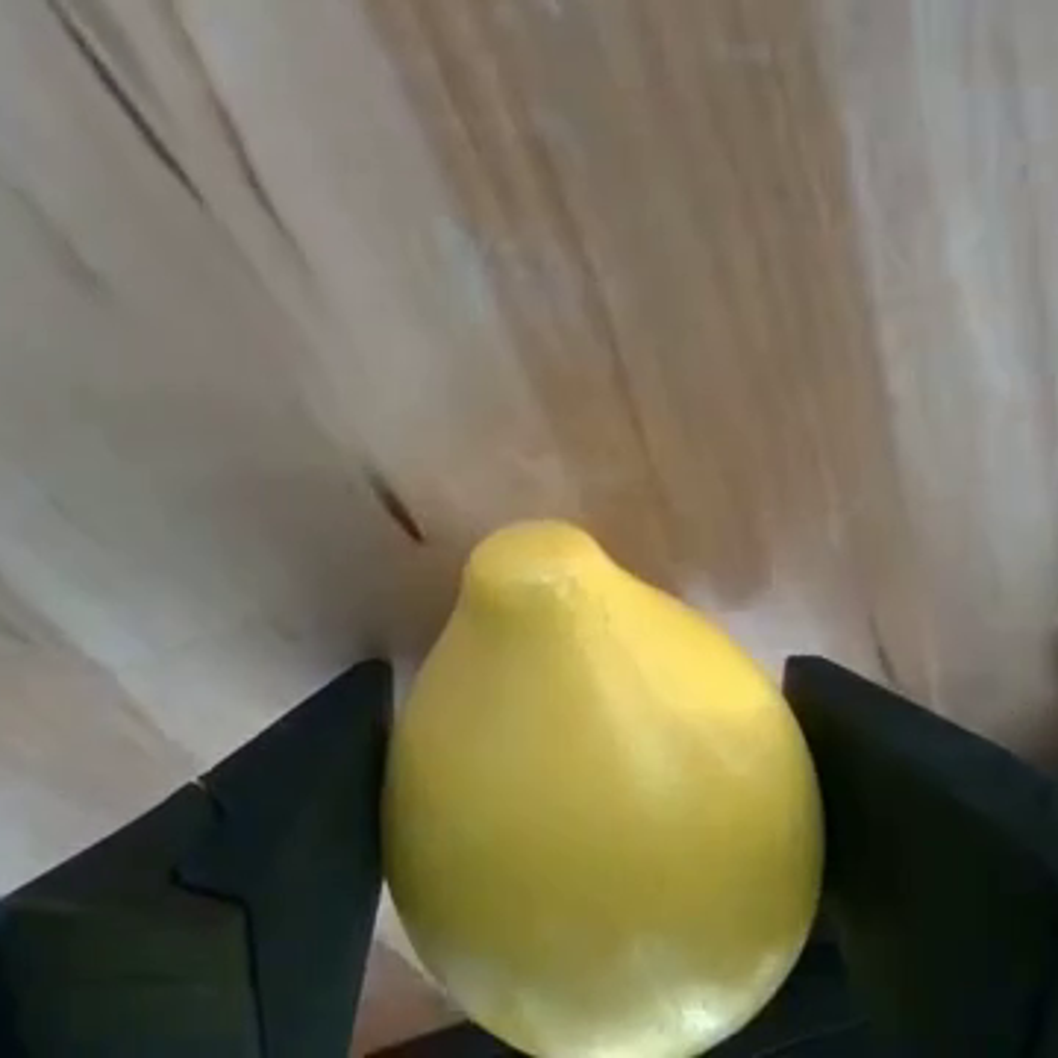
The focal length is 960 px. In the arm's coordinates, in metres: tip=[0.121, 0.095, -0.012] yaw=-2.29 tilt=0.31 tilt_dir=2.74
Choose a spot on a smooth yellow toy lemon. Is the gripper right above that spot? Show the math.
Smooth yellow toy lemon: pixel (601, 794)
Where the gripper would land: (605, 694)
Offset right in the picture ~ -0.006 m
Offset up in the picture ~ 0.012 m, after correcting for the viewing angle (in raw pixels, the point is below the landing spot)
Picture right, in the arm's axes = (cos(yaw), sin(yaw)) = (cos(-2.29), sin(-2.29)) = (-0.659, -0.752)
Picture up, in the arm's axes = (-sin(yaw), cos(yaw)) = (0.752, -0.659)
Move = offset right * picture right + offset up * picture up = -0.006 * (-0.659, -0.752) + 0.012 * (0.752, -0.659) = (0.013, -0.003) m
Target = tip + move = (0.121, 0.095) + (0.013, -0.003) = (0.134, 0.092) m
Length of the move = sqrt(0.013**2 + (-0.003)**2) = 0.013 m
Lined up (within 0.02 m)? 0.013 < 0.02, so yes
